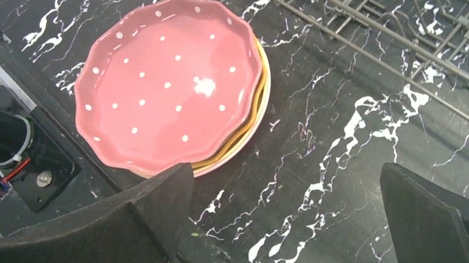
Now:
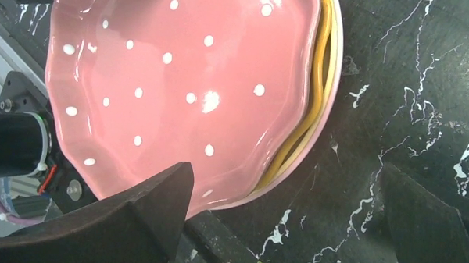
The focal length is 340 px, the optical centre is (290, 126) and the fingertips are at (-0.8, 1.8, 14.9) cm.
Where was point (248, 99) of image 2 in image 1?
[215, 112]
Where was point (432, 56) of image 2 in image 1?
[313, 108]
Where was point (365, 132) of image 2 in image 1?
[275, 144]
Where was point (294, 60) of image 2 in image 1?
[243, 95]
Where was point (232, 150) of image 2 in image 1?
[200, 138]
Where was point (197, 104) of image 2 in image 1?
[182, 112]
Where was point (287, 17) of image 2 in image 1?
[243, 74]
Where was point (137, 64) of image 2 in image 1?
[145, 85]
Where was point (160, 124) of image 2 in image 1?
[154, 121]
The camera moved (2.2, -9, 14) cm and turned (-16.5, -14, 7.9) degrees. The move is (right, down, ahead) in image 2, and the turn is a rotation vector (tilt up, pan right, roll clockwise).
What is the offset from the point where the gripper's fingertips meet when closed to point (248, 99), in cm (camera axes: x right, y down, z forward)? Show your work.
Match in image 1: (215, 112)
Lens distortion: small
Corrected for the turn = (215, 112) rotated by (16.5, 14, -7.9) degrees = (290, 17)
Parallax in y = 17 − 99 = -82 px
Pixels from centre = 17 − 126 = -109 px
Depth = (focal length × move down − pixels from centre × move ahead) / parallax = (340 × (-9) − (-109) × 14) / (-82) = (-3060 − (-1526)) / (-82) = -1534 / (-82) = 18.7 cm
Right of the camera = (x − centre x) × depth / focal length = (248 − 290) × 18.7 / 340 = -2.3 cm
Down from the camera = (y − centre y) × depth / focal length = (99 − 126) × 18.7 / 340 = -1.5 cm
From the fingertips = (right, down, depth) − fingertips = (-2.3, -1.5, 18.7) − (-0.8, 1.8, 14.9) = (-1.5, -3.3, 3.8) cm
Between the fingers? no
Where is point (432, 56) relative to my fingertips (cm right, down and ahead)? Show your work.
Match in image 1: (313, 108)
Lens distortion: small
Corrected for the turn = (313, 108) rotated by (16.5, 14, -7.9) degrees = (394, -8)
Parallax in y = -8 − 56 = -64 px
Pixels from centre = -8 − 126 = -134 px
Depth = (focal length × move down − pixels from centre × move ahead) / parallax = (340 × (-9) − (-134) × 14) / (-64) = (-3060 − (-1876)) / (-64) = -1184 / (-64) = 18.5 cm
Right of the camera = (x − centre x) × depth / focal length = (432 − 290) × 18.5 / 340 = 7.7 cm
Down from the camera = (y − centre y) × depth / focal length = (56 − 126) × 18.5 / 340 = -3.8 cm
From the fingertips = (right, down, depth) − fingertips = (7.7, -3.8, 18.5) − (-0.8, 1.8, 14.9) = (8.5, -5.6, 3.6) cm
Between the fingers? no
